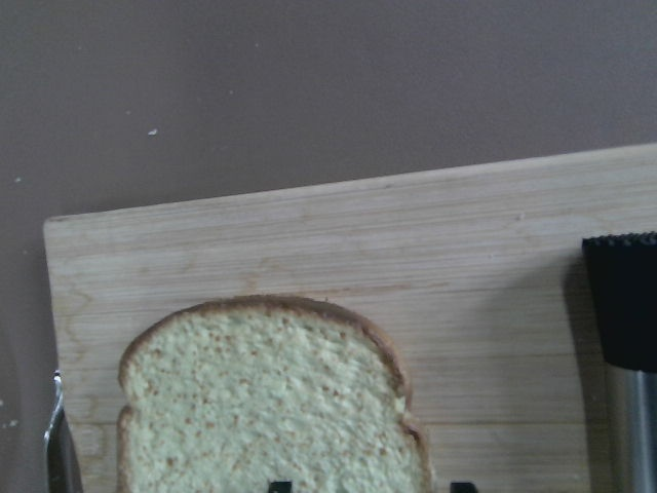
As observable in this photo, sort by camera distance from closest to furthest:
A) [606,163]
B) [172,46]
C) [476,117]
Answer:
[606,163], [476,117], [172,46]

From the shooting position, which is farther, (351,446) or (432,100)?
(432,100)

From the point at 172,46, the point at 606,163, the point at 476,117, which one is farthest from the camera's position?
the point at 172,46

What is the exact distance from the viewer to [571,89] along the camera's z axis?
0.170 meters

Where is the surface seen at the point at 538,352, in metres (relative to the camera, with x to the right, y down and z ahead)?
(0.071, 0.036, 0.161)

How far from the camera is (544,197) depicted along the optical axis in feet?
0.520

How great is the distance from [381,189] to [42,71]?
16.7 cm

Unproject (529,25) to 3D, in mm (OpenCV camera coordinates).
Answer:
(73, -80, 173)

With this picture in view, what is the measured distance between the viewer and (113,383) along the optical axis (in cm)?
19.1

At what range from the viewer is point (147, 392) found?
162 millimetres

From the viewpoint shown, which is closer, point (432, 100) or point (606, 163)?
point (606, 163)

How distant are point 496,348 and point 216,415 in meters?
0.098

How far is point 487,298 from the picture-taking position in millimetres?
163

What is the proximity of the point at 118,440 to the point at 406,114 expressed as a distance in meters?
0.157

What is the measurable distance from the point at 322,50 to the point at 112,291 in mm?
128

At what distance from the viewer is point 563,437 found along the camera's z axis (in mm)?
160

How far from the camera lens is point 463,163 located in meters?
0.178

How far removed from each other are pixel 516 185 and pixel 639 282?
0.048 m

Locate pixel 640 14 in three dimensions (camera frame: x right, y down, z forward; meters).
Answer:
(0.109, -0.081, 0.165)

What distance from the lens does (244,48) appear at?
19.5 centimetres

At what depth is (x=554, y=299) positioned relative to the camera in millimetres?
159

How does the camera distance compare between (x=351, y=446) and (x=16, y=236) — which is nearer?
(x=351, y=446)

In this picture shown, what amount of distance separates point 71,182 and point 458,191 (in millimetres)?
168
